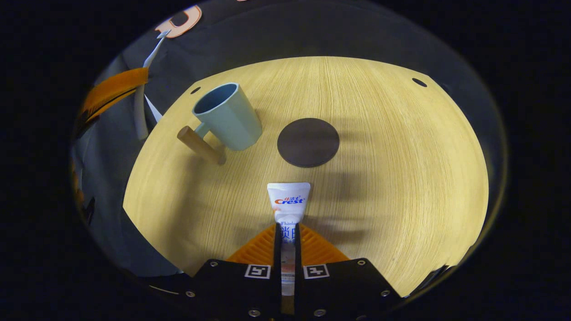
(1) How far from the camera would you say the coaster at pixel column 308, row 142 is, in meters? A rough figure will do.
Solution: 0.21 metres.
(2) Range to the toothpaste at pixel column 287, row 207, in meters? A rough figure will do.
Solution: 0.15 metres.
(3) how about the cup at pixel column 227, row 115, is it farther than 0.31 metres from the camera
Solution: No.
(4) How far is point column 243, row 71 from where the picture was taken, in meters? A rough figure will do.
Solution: 0.44 metres.
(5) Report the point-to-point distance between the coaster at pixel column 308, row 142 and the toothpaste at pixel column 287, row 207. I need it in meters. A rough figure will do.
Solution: 0.11 metres.
